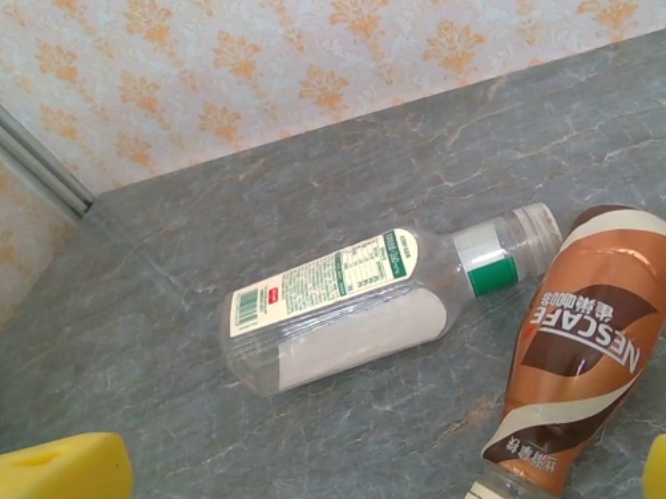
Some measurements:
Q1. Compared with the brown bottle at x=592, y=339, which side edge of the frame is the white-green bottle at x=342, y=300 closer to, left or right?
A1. Left

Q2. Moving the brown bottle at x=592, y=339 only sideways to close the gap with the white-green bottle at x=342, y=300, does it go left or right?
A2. Left

